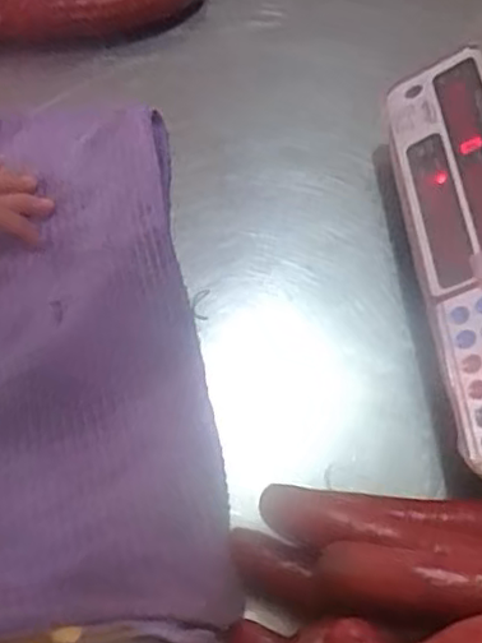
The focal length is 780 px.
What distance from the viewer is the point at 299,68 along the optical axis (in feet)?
2.446

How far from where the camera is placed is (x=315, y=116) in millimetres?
713

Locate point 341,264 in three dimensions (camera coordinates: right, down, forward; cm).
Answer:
(7.9, -4.4, 61.5)

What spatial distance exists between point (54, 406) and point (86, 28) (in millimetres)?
383

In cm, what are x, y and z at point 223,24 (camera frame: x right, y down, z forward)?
(-1.6, -28.1, 76.4)

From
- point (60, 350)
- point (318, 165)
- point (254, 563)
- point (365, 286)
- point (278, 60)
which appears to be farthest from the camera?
point (278, 60)

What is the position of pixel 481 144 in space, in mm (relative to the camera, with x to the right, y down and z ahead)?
(178, -130, 583)

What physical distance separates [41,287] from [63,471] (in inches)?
5.84

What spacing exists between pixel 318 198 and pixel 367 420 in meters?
0.203

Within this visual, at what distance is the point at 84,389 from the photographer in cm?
52.6

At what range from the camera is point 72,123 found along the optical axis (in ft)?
2.156

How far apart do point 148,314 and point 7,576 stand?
0.209 meters

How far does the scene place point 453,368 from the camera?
524mm

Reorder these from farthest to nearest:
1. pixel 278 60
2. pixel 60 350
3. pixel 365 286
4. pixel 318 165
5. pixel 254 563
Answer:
pixel 278 60
pixel 318 165
pixel 365 286
pixel 60 350
pixel 254 563

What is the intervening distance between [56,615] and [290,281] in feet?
0.970

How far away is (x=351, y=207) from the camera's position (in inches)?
25.50

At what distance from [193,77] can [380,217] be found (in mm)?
221

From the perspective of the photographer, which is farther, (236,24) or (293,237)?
(236,24)

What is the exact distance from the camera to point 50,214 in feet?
2.001

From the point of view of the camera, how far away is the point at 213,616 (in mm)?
437

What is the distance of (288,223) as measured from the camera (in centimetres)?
63.6

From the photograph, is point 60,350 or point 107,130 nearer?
point 60,350
